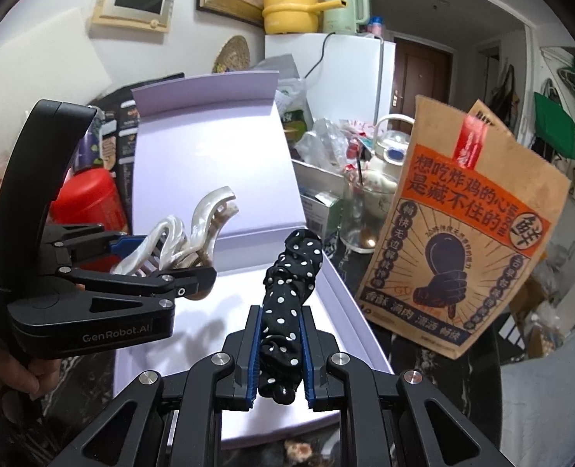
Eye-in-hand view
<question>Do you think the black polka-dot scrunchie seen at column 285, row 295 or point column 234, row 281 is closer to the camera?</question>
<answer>black polka-dot scrunchie seen at column 285, row 295</answer>
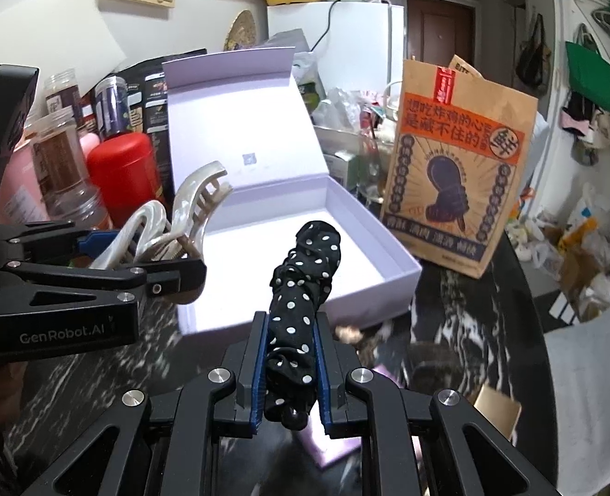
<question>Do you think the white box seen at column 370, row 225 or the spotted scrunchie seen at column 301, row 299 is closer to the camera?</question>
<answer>spotted scrunchie</answer>
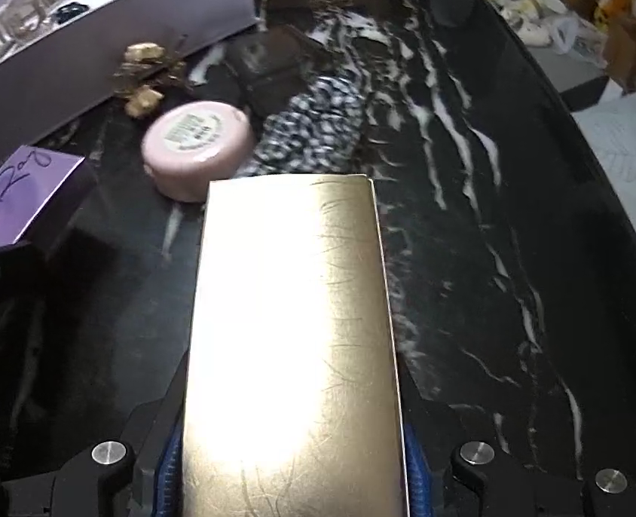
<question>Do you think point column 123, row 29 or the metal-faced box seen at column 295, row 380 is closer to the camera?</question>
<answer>metal-faced box seen at column 295, row 380</answer>
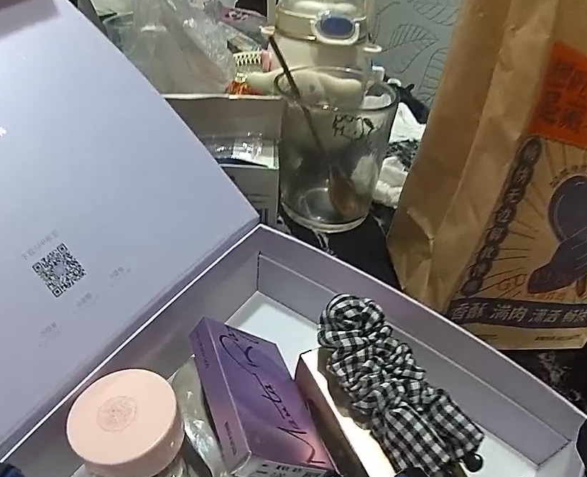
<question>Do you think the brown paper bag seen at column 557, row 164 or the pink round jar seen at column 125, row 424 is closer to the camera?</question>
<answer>pink round jar</answer>
